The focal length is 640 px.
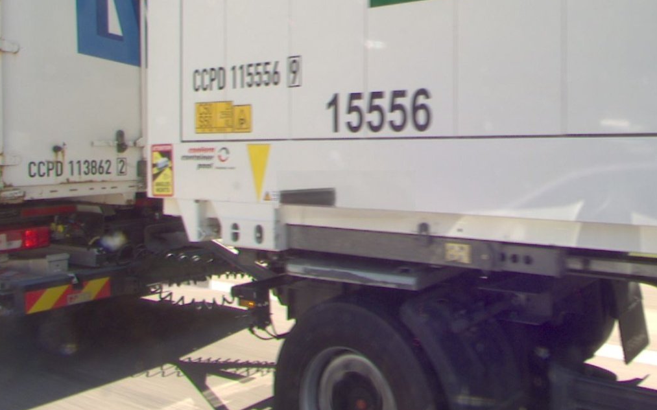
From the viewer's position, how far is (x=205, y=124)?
15.7 ft

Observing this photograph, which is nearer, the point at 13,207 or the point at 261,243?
the point at 13,207

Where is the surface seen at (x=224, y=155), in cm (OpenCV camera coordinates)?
(-75, -36, 489)

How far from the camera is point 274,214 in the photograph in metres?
2.82

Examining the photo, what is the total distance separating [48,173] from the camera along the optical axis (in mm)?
3957

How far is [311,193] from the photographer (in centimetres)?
266

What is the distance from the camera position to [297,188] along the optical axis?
8.90ft

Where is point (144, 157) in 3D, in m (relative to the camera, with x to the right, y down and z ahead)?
(-1.18, -0.31, 4.40)

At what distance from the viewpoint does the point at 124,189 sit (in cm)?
437

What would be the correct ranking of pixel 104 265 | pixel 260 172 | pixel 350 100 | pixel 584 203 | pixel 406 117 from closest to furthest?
pixel 584 203, pixel 406 117, pixel 350 100, pixel 260 172, pixel 104 265

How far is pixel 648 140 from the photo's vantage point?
178 cm

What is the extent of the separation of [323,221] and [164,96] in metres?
2.31

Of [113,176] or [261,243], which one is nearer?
[113,176]

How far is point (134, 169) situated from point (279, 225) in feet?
6.17

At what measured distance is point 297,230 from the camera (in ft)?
9.07

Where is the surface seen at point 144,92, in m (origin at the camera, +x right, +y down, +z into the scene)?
(-1.19, -0.72, 4.39)

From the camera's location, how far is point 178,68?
15.0 feet

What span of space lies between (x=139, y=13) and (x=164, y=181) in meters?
1.08

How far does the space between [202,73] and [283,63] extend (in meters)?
2.10

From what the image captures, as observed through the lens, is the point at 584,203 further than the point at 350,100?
No

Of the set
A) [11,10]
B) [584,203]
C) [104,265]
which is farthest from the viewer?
[104,265]

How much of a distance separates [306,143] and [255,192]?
0.35 m

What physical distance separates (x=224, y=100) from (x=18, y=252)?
66.1 inches
